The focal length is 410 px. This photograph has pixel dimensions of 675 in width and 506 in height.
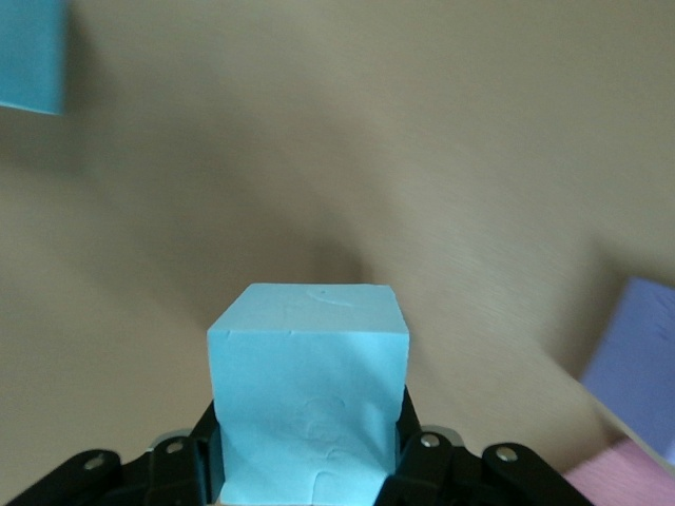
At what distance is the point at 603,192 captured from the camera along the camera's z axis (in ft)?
0.624

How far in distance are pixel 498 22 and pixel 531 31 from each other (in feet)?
0.049

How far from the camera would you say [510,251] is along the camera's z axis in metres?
0.197

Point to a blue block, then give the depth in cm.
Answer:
(308, 395), 11.9 cm

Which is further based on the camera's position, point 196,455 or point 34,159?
point 34,159

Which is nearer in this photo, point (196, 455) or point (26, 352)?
point (196, 455)

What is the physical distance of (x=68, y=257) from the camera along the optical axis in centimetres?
20.5

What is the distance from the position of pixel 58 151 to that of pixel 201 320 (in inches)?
4.25

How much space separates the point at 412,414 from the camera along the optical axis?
0.431 feet

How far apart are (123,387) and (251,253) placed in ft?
0.336

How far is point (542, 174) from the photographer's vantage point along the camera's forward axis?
0.623ft

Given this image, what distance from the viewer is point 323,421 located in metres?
0.121

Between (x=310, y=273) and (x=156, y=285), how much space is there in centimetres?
7.9

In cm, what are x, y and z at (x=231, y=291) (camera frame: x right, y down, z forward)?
(-5.5, 1.8, 20.5)

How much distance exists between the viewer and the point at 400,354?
4.59 inches

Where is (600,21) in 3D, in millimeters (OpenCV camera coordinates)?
(115, -103, 178)

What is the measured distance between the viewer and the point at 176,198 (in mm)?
198

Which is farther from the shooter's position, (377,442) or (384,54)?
(384,54)
